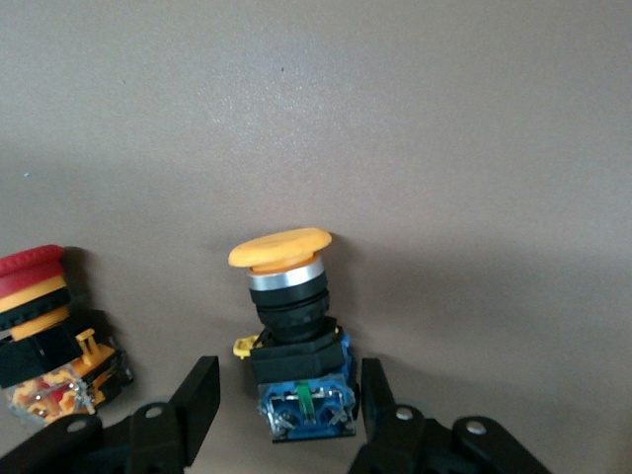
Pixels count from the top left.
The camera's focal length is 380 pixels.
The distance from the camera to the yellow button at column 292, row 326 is 5.4 inches.
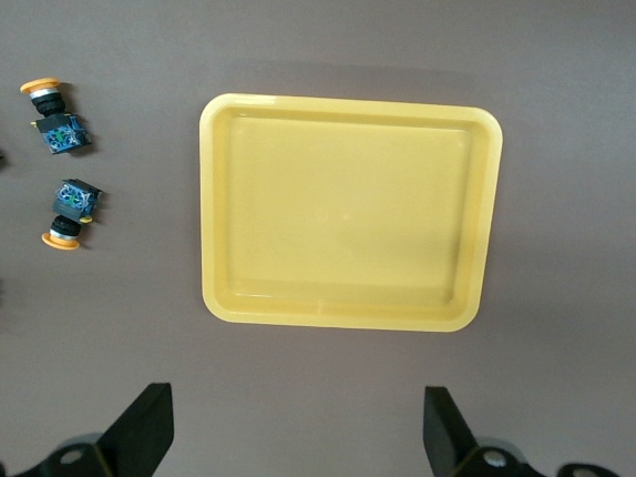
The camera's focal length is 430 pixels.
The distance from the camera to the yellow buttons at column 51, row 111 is 18.7 inches.
